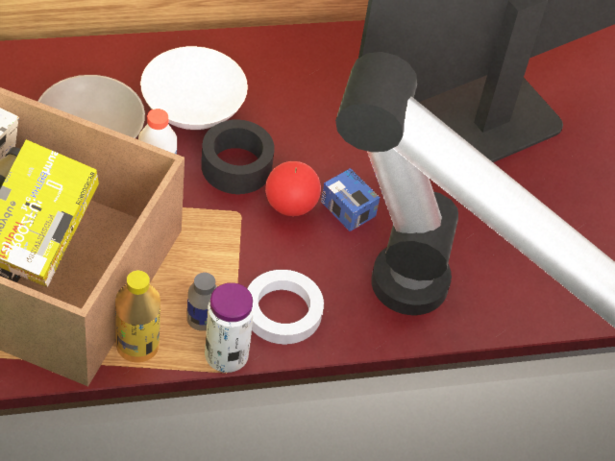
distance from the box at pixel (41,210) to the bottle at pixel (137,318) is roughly 0.20m
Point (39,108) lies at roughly 2.03m from the camera.
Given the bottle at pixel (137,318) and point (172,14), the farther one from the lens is point (172,14).
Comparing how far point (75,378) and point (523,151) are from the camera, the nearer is point (75,378).
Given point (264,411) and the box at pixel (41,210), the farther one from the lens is the box at pixel (41,210).
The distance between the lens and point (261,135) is 2.21m.
